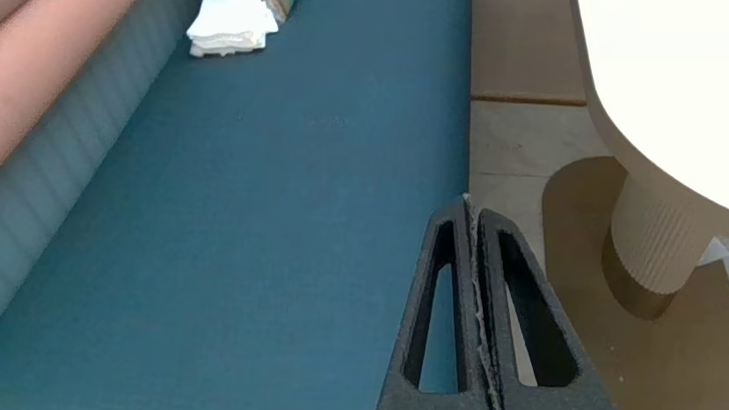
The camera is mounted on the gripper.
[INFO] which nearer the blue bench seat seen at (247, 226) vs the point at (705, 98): The point at (705, 98).
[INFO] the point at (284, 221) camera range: 75 centimetres.
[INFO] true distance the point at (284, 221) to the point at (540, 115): 108 centimetres.
